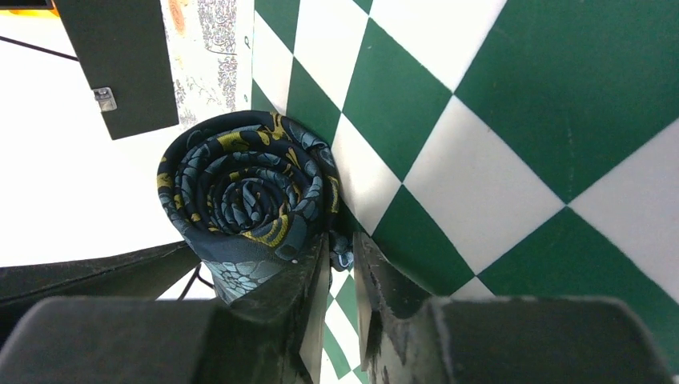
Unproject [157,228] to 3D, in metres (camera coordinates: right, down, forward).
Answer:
(-0.405, 0.071, 0.751)

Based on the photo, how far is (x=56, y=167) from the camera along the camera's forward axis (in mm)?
622

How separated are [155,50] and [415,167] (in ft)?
1.11

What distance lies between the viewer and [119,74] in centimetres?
33.6

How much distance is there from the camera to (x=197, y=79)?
0.29m

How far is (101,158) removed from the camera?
2.161 feet

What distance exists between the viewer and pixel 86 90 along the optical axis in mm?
620

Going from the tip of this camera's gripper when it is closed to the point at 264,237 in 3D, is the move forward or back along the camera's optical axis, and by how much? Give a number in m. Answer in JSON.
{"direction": "back", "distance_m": 0.024}

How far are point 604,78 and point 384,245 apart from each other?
0.09m

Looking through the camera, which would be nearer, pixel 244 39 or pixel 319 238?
pixel 319 238

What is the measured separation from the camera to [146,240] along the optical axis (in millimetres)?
743

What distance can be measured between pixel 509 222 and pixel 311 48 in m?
0.10

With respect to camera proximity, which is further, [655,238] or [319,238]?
[319,238]

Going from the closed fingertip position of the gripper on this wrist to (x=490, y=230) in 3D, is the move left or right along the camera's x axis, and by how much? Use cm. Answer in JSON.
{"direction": "right", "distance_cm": 4.0}

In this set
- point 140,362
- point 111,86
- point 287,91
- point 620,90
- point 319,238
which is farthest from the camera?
point 111,86

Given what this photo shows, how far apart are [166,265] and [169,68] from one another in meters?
0.28

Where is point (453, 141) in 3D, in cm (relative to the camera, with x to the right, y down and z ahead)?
(3.0, -1.5, 9.3)

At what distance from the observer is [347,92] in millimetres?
124

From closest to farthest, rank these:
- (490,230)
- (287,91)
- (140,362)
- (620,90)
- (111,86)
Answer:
(140,362)
(620,90)
(490,230)
(287,91)
(111,86)

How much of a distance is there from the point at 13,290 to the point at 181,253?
61 mm

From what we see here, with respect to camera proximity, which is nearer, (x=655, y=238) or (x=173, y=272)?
(x=655, y=238)

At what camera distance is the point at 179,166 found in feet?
0.50

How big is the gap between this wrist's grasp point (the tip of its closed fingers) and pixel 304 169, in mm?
34

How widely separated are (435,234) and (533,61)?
5.9 centimetres

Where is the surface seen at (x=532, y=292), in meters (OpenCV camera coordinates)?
(0.049, 0.025, 0.088)

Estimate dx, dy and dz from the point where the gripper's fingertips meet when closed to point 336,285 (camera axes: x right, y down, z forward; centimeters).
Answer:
(-0.3, 3.2, 4.5)

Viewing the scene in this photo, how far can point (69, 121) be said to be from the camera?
2.021ft
